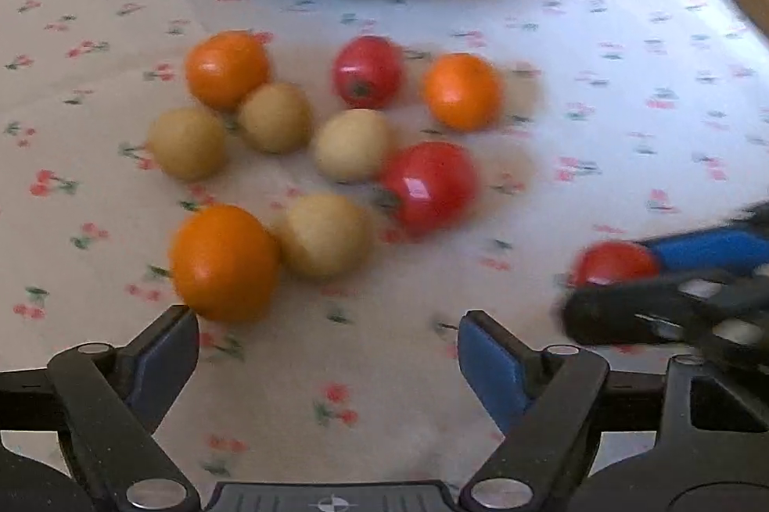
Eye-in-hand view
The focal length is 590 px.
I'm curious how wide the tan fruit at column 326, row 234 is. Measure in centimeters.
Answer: 3.1 cm
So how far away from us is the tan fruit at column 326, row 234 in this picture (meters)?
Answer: 0.175 m
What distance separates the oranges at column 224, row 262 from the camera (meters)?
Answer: 0.164 m
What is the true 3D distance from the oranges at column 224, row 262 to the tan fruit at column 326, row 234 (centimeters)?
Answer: 3.2 cm
